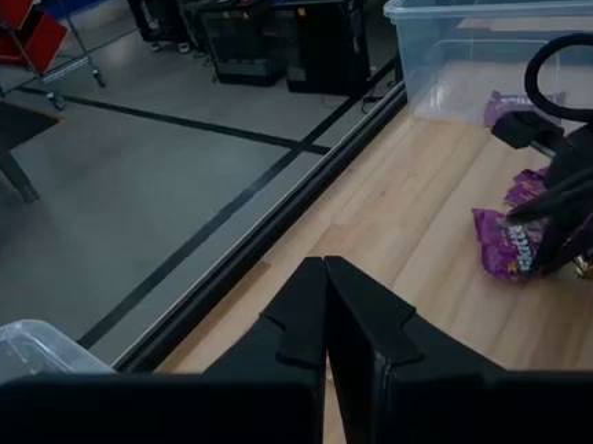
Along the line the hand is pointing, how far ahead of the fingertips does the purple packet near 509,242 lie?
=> 253 millimeters
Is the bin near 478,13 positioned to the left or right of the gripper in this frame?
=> Right
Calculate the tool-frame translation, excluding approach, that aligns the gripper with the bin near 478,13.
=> 193 millimeters to the right, 81 millimeters up
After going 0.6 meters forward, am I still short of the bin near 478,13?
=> No
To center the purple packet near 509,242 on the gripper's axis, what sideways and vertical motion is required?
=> 190 millimeters to the right, 110 millimeters down
